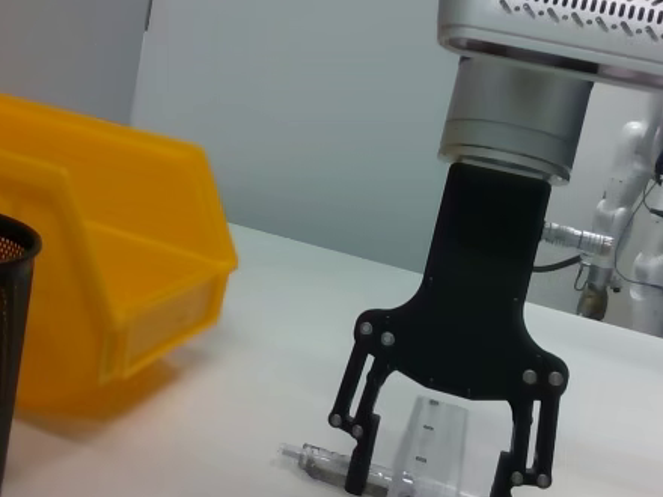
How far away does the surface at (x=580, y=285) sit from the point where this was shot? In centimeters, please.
Approx. 252.8 cm

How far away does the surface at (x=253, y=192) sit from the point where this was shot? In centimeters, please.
Approx. 92.2 cm

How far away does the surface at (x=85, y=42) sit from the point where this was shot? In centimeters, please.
Approx. 77.3 cm

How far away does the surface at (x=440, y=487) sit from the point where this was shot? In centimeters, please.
Approx. 42.6 cm

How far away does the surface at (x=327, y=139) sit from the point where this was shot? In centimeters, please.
Approx. 90.9 cm

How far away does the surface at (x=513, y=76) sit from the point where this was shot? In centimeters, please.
Approx. 33.5 cm

